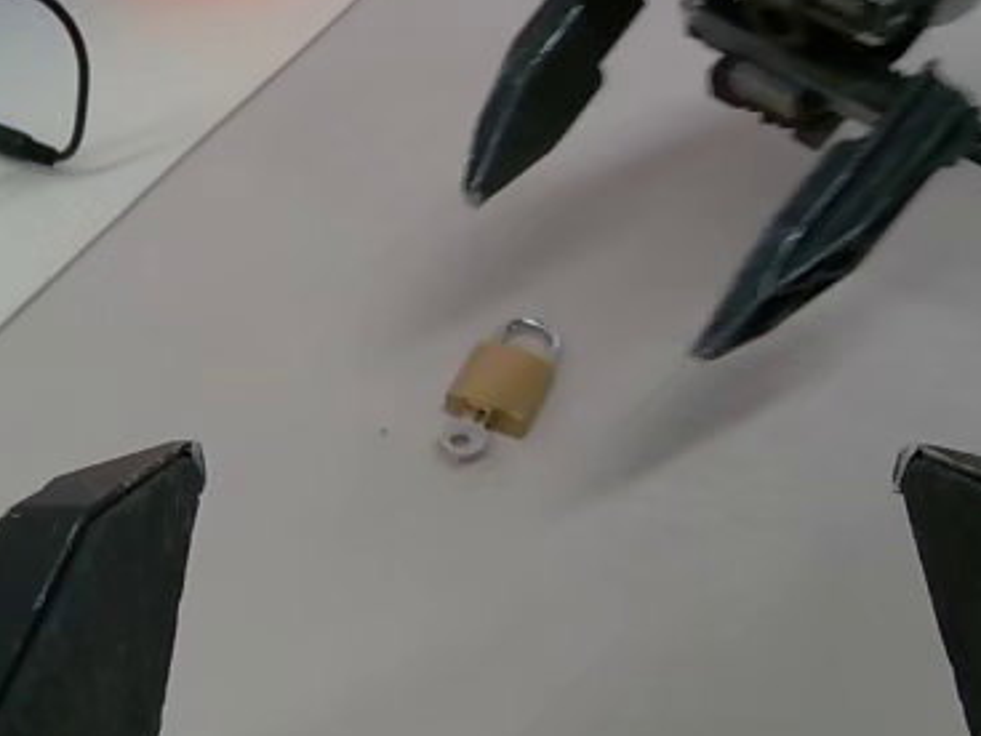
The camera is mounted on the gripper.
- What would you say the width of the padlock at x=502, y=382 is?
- 24 millimeters.
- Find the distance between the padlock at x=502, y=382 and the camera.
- 288 millimeters.
